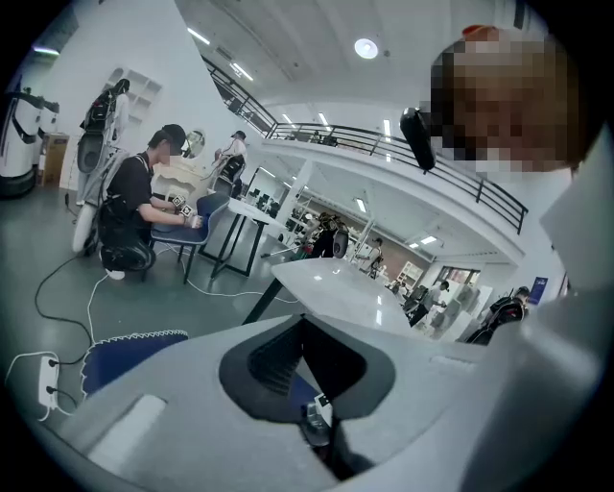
Query: Determine whether the surface at (x=308, y=284) or the surface at (x=242, y=266) is closer to the camera.
Result: The surface at (x=308, y=284).
Query: Which sits in front relative to the camera, the surface at (x=348, y=158) or the surface at (x=316, y=282)?
Result: The surface at (x=316, y=282).
Query: Determine whether the surface at (x=338, y=155) is positioned farther from the camera than the surface at (x=404, y=332).
Result: Yes.
Query: What is the Euclidean distance between the surface at (x=348, y=158) and the surface at (x=316, y=282)?
Result: Approximately 3.47 m.
Query: the depth at the surface at (x=255, y=258)?
Result: Approximately 2.33 m.
Query: Straight-line distance, the surface at (x=242, y=266) to the surface at (x=338, y=155)?
Result: Approximately 3.31 m.
